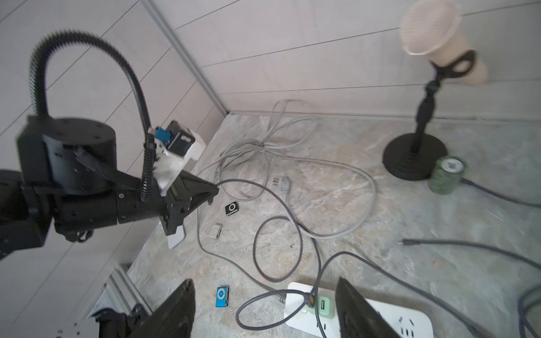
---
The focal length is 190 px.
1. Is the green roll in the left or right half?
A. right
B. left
A. right
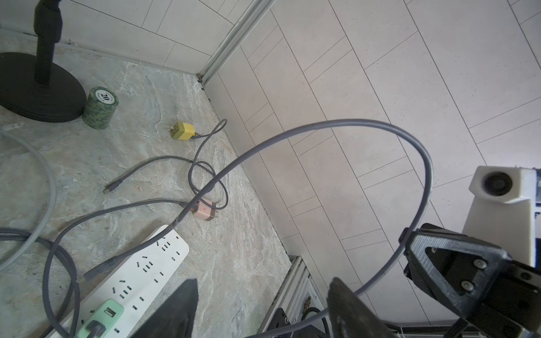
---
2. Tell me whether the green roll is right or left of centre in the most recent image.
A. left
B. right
A. left
